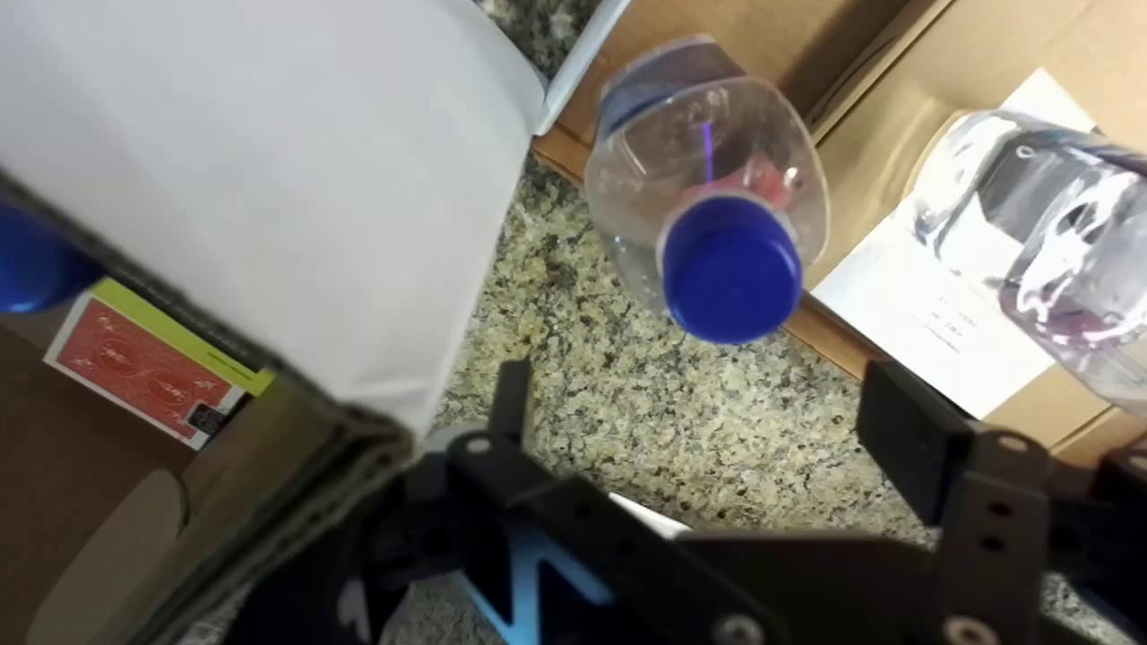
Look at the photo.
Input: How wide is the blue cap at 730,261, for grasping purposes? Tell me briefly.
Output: About 1.1 inches.
